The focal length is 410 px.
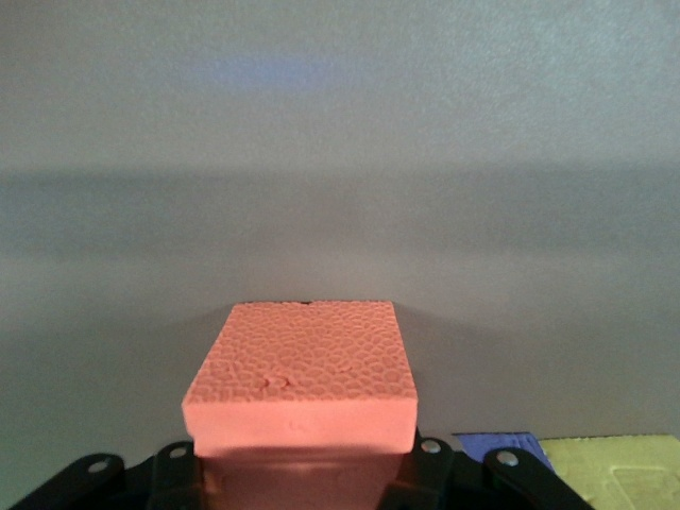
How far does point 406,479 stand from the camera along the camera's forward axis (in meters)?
0.097

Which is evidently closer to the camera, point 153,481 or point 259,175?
point 153,481

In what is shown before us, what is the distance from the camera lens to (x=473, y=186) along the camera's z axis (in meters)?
0.142

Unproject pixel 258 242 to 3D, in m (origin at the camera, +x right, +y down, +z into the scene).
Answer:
(-0.030, -0.005, 0.149)

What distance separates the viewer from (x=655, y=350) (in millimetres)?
161

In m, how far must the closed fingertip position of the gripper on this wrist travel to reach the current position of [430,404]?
0.048

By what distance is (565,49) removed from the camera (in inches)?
5.06

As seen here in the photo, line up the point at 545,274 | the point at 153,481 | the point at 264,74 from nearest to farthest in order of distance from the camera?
the point at 153,481, the point at 264,74, the point at 545,274

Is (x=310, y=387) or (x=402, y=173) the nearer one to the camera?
(x=310, y=387)

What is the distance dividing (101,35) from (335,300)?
116mm

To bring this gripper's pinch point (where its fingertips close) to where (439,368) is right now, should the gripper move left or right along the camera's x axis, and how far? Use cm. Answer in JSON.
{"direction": "right", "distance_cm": 5.0}

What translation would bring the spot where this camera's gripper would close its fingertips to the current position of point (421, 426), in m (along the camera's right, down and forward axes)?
(0.044, 0.012, 0.010)

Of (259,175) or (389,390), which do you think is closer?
(389,390)

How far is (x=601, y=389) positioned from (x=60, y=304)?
0.219 m

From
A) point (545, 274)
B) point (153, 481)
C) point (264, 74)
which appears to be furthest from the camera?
point (545, 274)

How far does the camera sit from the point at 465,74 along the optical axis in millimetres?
131

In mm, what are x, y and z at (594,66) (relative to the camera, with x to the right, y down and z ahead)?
(80, -61, 130)

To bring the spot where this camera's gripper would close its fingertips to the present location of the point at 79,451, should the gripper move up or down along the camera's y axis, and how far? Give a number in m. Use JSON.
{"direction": "down", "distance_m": 0.027}

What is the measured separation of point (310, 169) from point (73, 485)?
0.109 m

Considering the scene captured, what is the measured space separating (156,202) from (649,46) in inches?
6.65

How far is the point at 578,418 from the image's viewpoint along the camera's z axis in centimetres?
17.2

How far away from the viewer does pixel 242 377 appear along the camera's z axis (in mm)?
113

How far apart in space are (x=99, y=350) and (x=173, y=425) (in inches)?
1.77

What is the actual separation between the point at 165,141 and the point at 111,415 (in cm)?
12.0

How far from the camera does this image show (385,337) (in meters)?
0.132

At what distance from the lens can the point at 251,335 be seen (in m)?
0.135

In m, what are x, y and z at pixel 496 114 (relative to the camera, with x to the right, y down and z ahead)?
(0.051, -0.047, 0.135)
